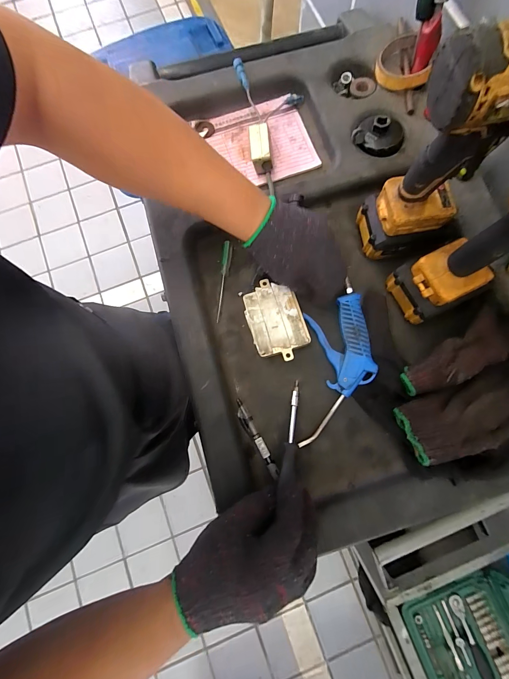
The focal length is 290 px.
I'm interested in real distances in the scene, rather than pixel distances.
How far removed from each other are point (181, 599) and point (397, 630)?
0.510 m

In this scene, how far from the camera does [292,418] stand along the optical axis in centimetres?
37.0

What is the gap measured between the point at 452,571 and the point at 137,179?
2.617ft

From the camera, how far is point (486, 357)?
33.4 cm

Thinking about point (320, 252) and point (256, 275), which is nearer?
point (320, 252)

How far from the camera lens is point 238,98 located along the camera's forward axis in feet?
1.506

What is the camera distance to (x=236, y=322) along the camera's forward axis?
411 mm

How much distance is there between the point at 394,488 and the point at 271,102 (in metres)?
0.594

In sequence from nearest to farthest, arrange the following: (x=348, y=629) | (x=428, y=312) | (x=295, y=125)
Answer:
1. (x=428, y=312)
2. (x=295, y=125)
3. (x=348, y=629)

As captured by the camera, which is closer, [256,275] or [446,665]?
[256,275]

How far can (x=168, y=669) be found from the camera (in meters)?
1.237

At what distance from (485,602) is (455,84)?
30.88 inches

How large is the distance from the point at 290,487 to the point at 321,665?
1.383 metres

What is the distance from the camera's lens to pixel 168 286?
0.399 m

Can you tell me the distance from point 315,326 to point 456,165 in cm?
22.5

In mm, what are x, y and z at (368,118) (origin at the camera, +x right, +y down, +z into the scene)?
(176, -341, 424)

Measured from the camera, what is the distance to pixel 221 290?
417mm

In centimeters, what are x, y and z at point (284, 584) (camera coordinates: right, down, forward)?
(2.8, 21.8, 26.8)

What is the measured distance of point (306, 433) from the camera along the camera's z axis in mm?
378

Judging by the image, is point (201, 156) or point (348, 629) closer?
point (201, 156)

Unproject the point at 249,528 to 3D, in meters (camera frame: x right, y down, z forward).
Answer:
(-0.004, 0.181, 0.288)

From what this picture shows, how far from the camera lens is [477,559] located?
0.538 meters

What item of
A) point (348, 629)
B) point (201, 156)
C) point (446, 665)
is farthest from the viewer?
point (348, 629)
